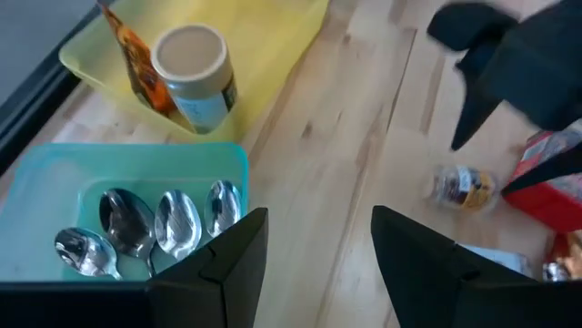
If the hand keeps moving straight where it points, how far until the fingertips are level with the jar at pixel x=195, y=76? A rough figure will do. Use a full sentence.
The approach-axis offset between the TCP and the jar at pixel x=195, y=76 is 5 inches.
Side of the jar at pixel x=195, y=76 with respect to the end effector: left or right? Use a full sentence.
Relative to my fingers, the jar at pixel x=195, y=76 is on my left.
